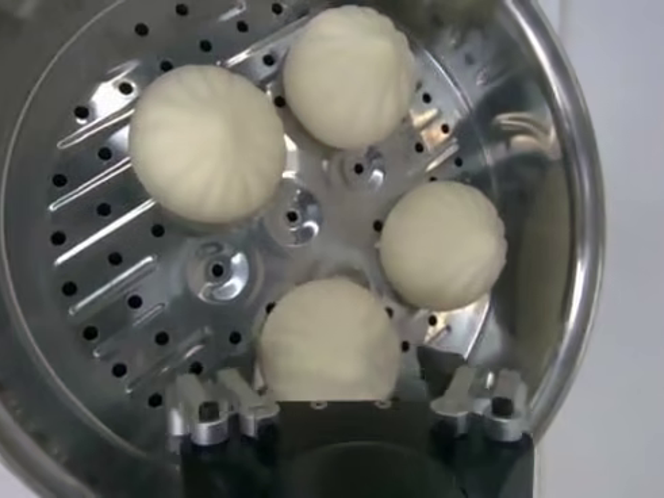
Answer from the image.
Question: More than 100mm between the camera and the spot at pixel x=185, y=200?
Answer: Yep

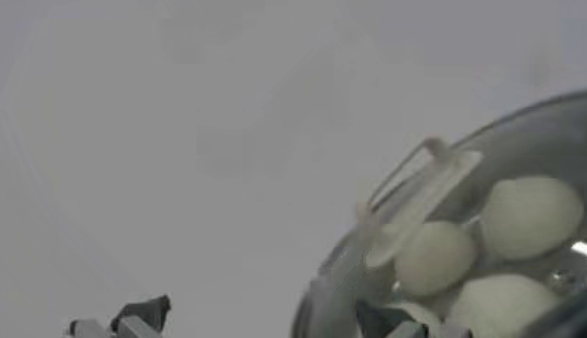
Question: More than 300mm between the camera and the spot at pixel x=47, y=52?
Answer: Yep

